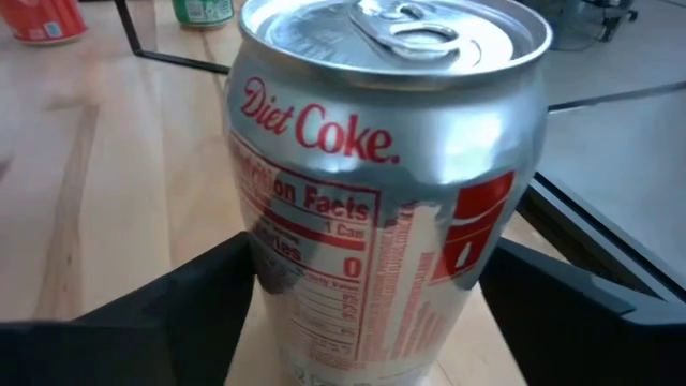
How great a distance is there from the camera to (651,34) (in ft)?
9.401

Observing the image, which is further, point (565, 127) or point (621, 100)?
point (621, 100)

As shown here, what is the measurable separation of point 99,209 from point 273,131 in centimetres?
18.1

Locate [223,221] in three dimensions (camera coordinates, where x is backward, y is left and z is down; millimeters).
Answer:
(-184, 62, 17)

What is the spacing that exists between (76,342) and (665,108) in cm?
274.4

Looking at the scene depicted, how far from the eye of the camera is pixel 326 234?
0.060 m

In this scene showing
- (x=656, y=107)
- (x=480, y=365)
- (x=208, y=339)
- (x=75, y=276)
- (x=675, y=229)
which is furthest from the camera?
(x=656, y=107)

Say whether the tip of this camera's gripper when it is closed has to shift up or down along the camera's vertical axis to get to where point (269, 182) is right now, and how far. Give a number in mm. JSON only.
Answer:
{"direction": "up", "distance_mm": 20}

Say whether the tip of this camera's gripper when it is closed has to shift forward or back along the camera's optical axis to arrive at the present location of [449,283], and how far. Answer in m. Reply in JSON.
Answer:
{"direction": "back", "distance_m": 0.034}

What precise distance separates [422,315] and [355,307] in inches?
0.71

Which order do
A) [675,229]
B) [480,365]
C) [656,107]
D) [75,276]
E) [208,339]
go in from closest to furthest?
1. [208,339]
2. [480,365]
3. [75,276]
4. [675,229]
5. [656,107]

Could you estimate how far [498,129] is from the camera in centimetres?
5.5

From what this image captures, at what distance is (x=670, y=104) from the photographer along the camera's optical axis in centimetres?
200.7

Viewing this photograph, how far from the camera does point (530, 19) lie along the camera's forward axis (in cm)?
6.4

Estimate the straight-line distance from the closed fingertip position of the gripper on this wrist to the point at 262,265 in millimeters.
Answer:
39

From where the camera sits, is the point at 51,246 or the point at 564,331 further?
the point at 51,246

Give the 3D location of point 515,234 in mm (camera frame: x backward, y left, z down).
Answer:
(-178, -90, 23)

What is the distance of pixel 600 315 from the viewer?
0.061 meters

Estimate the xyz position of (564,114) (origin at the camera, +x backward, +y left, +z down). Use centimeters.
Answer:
(-190.4, -123.5, -41.4)

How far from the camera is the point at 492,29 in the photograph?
0.065 m

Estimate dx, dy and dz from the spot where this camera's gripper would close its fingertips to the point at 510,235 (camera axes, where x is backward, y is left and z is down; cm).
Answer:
(-6.8, -7.7, 0.5)

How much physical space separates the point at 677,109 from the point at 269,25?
2748 mm

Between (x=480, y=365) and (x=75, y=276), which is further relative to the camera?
(x=75, y=276)

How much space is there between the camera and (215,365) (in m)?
0.079

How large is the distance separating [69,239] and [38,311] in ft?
0.128

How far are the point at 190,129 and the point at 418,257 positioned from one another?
8.92 inches

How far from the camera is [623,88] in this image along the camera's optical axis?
2.129 m
